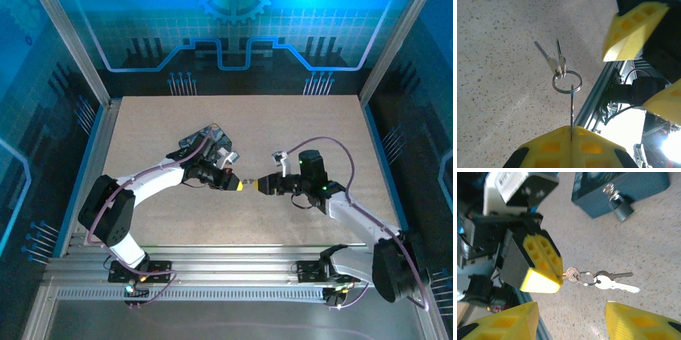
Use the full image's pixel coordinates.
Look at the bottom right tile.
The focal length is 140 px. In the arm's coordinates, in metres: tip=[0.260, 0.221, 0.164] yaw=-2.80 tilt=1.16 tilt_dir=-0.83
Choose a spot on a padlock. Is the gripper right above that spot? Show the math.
Padlock: pixel (620, 206)
Going straight down, the gripper lands at: (644, 323)
Offset right in the picture ≈ 0.022 m, ignoring height (the point only appears left of the landing spot because of the viewpoint)
Offset up in the picture ≈ 0.198 m
Picture right, in the arm's axes = (cos(yaw), sin(yaw)) = (cos(-2.80), sin(-2.80)) = (-0.942, -0.335)
Picture up, in the arm's axes = (-sin(yaw), cos(yaw)) = (0.335, -0.942)
Move = offset right · picture right + offset up · picture up = 0.022 · (-0.942, -0.335) + 0.198 · (0.335, -0.942) = (0.046, -0.194) m
Goal = tip + move = (0.260, 0.221) + (0.046, -0.194) = (0.306, 0.027) m
Distance to move = √(0.046² + (-0.194)²) = 0.199 m
Lined up (within 0.02 m)? 0.199 ≥ 0.02, so no
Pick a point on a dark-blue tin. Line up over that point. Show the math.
Dark-blue tin: pixel (632, 186)
Going straight down, the gripper lands at: (644, 323)
Offset right in the picture ≈ 0.054 m, ignoring height (the point only appears left of the landing spot because of the viewpoint)
Offset up in the picture ≈ 0.210 m
Picture right, in the arm's axes = (cos(yaw), sin(yaw)) = (cos(-2.80), sin(-2.80)) = (-0.942, -0.335)
Picture up, in the arm's axes = (-sin(yaw), cos(yaw)) = (0.335, -0.942)
Move = offset right · picture right + offset up · picture up = 0.054 · (-0.942, -0.335) + 0.210 · (0.335, -0.942) = (0.019, -0.216) m
Goal = tip + move = (0.260, 0.221) + (0.019, -0.216) = (0.279, 0.005) m
Distance to move = √(0.019² + (-0.216)²) = 0.217 m
Already lined up (within 0.02 m)? 0.217 ≥ 0.02, so no
